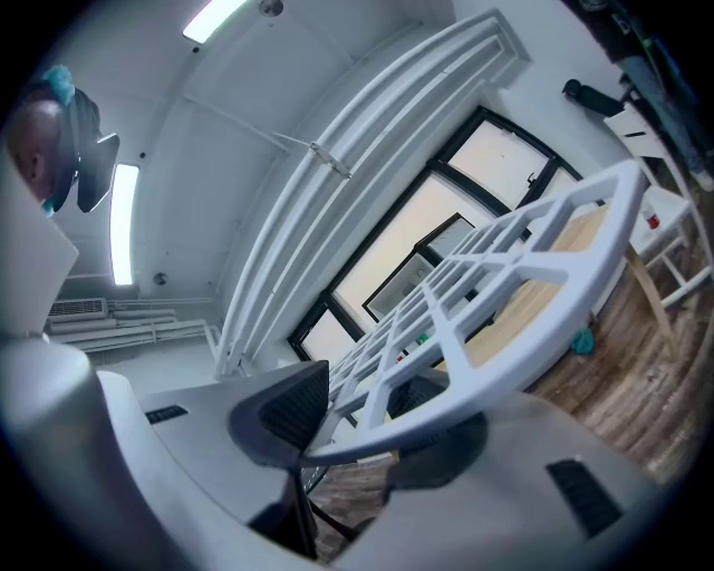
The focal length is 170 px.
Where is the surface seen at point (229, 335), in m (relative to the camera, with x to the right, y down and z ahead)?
(-1.340, 0.568, 1.472)

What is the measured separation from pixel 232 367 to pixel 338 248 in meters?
2.33

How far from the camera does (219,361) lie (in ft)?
5.43

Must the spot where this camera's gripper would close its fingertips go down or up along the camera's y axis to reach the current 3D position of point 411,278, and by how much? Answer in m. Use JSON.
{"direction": "up", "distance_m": 0.070}

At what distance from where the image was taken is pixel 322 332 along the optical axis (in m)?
1.90

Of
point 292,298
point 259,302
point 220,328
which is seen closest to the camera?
point 259,302

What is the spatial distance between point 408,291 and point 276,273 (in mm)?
1100

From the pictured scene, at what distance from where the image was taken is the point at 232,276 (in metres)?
2.05

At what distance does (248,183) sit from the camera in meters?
1.65

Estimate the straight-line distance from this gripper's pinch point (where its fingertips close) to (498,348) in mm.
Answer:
579

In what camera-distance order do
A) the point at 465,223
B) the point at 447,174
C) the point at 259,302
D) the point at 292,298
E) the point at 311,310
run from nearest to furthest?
the point at 465,223 → the point at 447,174 → the point at 259,302 → the point at 292,298 → the point at 311,310

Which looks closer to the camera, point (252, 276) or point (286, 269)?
point (252, 276)

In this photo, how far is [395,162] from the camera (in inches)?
45.26

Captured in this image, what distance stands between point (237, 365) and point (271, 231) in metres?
2.15

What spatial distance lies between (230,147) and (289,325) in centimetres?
212.2

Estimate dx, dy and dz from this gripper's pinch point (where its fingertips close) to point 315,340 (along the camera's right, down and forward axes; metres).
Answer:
(-0.505, 0.678, 1.854)

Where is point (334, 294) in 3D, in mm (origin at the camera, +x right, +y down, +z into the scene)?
(-254, 154, 1842)

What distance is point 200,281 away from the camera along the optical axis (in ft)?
6.76

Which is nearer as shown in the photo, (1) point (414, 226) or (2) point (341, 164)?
(2) point (341, 164)

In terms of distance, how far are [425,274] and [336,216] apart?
0.92 m

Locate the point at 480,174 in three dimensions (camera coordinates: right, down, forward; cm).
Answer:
(103.8, -90.0, 108.7)

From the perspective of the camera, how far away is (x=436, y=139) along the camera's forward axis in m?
1.09

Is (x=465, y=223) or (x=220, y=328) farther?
(x=220, y=328)

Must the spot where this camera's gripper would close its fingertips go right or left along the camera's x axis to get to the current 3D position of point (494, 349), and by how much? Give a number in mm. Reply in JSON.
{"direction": "right", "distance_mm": 455}

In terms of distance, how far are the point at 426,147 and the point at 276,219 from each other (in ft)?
4.26

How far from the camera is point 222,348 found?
1.53 m

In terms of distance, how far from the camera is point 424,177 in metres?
1.32
